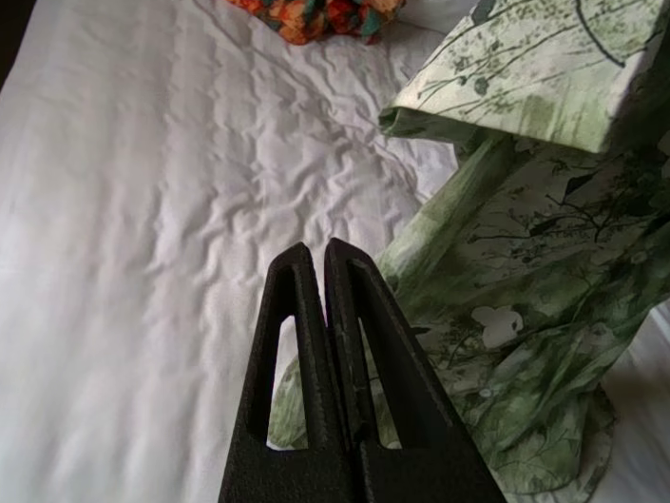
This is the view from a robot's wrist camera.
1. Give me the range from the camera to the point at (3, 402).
54.5 cm
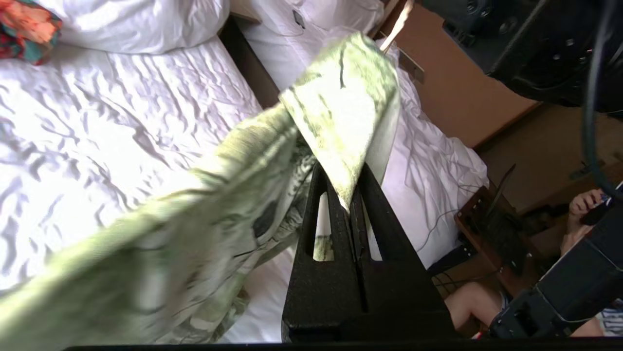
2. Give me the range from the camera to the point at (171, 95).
90.8 cm
